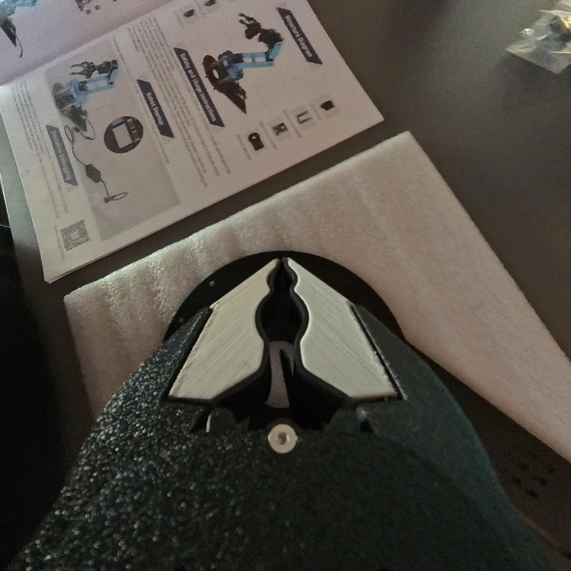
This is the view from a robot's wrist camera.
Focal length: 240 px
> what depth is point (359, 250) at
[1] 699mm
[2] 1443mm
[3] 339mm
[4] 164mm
4
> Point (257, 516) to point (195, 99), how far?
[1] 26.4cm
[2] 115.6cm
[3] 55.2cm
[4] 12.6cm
1
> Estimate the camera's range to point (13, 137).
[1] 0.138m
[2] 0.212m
2
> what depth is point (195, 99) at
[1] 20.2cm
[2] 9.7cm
1
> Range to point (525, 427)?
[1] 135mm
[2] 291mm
1
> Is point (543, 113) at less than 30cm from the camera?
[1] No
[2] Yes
2
